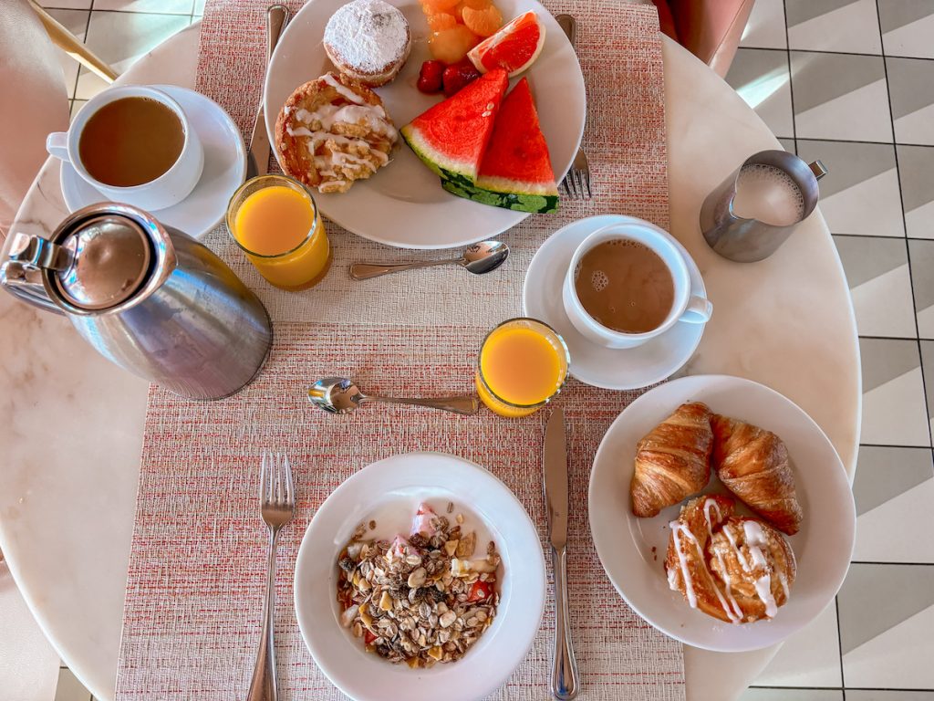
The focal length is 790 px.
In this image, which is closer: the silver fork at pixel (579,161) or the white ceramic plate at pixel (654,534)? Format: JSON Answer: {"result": "white ceramic plate"}
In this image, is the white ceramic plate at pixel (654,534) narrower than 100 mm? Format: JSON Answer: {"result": false}
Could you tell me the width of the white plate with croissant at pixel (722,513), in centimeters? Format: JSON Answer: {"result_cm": 20.7}
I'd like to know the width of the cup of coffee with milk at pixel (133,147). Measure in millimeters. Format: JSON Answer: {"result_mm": 94}
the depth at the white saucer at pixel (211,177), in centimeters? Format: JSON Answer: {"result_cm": 64.4}
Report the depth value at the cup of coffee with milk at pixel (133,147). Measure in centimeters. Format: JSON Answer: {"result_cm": 62.2}
